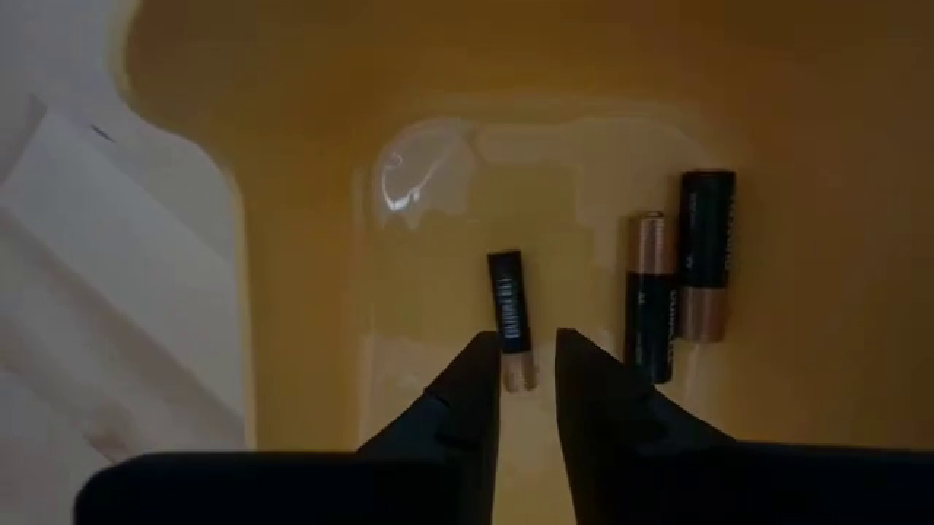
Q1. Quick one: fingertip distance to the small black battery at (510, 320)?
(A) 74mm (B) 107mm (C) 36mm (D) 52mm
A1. (C) 36mm

